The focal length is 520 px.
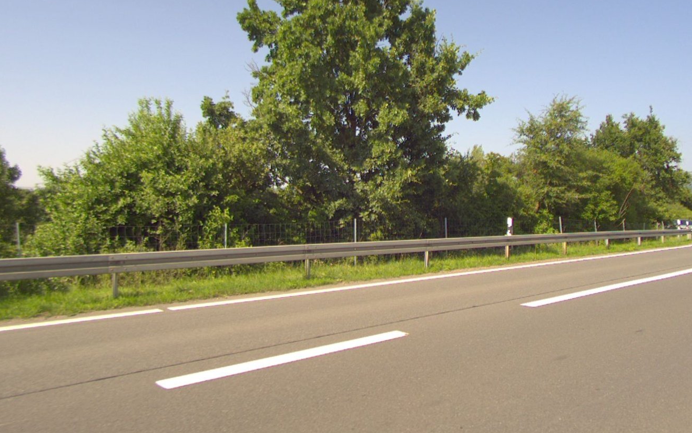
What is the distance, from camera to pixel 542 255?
1762 cm

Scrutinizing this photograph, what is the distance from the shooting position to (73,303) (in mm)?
8148

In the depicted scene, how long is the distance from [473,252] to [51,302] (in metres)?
12.7

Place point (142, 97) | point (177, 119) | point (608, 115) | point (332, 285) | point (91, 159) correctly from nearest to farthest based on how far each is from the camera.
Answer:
point (332, 285) → point (91, 159) → point (177, 119) → point (142, 97) → point (608, 115)

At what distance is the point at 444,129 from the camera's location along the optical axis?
16.7m

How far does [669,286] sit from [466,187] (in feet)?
35.4

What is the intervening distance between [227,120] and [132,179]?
360 centimetres

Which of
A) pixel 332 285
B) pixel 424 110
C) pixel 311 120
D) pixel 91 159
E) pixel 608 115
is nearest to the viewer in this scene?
pixel 332 285

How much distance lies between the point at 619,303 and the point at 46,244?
36.5 ft

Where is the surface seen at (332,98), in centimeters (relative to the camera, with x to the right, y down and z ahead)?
(-44, -354, 1619)

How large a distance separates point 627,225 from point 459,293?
22.5m

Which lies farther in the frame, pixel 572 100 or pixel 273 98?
pixel 572 100

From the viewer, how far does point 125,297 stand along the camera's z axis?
8544 mm

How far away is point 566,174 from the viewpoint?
80.9ft

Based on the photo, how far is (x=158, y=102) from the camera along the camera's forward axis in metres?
12.4

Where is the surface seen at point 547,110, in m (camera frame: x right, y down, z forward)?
(9.48, -4.80, 24.49)

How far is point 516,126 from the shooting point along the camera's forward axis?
81.9ft

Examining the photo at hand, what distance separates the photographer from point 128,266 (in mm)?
8722

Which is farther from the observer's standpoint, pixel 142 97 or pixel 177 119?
pixel 142 97

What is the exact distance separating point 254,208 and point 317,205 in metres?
2.84

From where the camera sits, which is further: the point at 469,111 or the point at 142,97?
the point at 469,111

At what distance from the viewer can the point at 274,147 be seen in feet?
49.7

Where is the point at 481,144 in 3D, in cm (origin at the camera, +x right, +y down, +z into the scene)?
(1297, -661, 4996)
